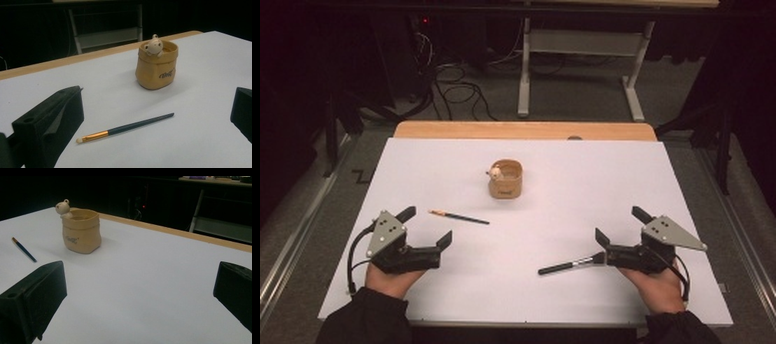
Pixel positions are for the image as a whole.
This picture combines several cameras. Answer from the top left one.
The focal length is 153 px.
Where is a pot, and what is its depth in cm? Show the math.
Position in the image: (156, 66)
Edges: (152, 89), (160, 39)
Apparent span = √((160 - 152)² + (89 - 39)²) = 51 px
Actual span ≈ 9.6 cm
Distance = focal length · actual span / apparent span = 153 · 9.6 / 51 = 28.8 cm
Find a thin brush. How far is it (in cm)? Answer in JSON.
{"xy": [125, 128], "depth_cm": 22.5}
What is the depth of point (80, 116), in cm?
8.6
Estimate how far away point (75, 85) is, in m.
0.322
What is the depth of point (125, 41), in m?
1.891
